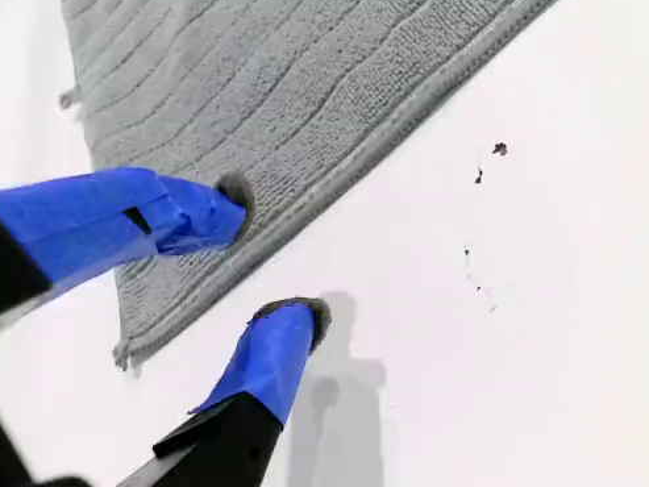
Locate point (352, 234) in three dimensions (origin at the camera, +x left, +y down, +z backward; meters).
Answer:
(-0.008, -0.002, -0.162)

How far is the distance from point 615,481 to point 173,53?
21.7 centimetres

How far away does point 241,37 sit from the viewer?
0.217 metres

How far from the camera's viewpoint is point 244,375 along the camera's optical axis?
0.354ft

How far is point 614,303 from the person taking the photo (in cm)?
11.5

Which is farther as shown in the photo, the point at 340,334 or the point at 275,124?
the point at 275,124

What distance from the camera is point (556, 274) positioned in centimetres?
12.4

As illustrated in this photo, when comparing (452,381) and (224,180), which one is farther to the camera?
(224,180)

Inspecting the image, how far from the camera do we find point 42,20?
0.353 m

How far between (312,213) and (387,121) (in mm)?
34

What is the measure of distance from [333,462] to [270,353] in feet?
0.155

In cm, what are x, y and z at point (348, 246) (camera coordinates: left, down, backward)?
(-0.6, 0.1, -16.2)

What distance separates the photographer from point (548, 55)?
140 mm

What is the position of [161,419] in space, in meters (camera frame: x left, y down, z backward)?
(0.051, 0.055, -0.190)

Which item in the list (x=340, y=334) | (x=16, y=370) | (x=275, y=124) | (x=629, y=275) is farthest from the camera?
(x=16, y=370)

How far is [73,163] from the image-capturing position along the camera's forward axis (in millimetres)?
277

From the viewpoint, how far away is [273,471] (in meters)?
0.157

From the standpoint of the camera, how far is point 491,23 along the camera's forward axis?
0.151 metres

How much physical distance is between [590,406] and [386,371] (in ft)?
0.156

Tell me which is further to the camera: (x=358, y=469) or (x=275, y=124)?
(x=275, y=124)

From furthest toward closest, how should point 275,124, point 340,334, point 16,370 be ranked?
1. point 16,370
2. point 275,124
3. point 340,334

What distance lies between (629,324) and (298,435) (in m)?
0.085
